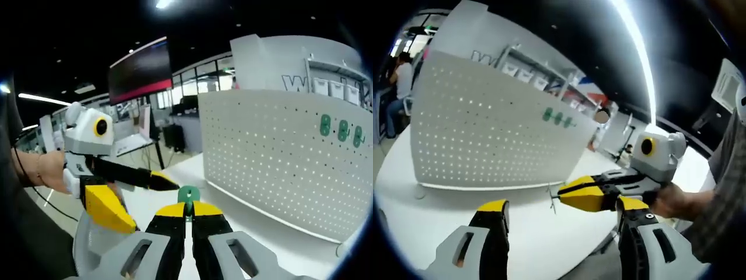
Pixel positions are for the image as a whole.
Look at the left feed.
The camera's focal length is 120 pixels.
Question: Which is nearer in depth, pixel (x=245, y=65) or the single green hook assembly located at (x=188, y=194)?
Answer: Pretty sure it's the single green hook assembly located at (x=188, y=194).

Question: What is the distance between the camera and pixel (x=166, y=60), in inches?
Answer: Pixel (x=166, y=60) sits about 22.1 in away.

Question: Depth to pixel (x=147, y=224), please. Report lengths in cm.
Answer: It's 34.0 cm away.

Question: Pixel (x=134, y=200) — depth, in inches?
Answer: Around 18.0 in.

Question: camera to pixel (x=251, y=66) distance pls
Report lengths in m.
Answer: About 2.029 m from the camera.

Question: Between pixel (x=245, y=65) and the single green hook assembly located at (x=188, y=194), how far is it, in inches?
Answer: About 115.7 in, straight-line.

